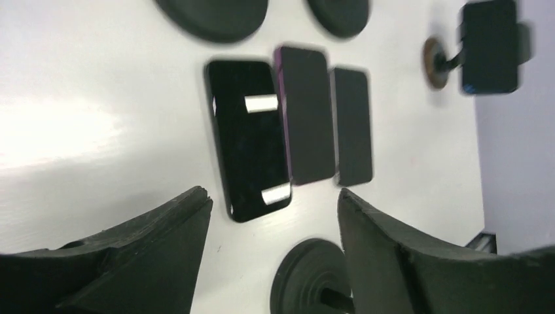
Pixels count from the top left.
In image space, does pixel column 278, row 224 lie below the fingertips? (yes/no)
yes
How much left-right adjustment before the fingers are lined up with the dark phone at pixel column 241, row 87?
1.3 in to the left
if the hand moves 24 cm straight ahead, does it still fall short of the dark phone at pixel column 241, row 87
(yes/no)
no
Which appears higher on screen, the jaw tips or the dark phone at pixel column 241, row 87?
the dark phone at pixel column 241, row 87
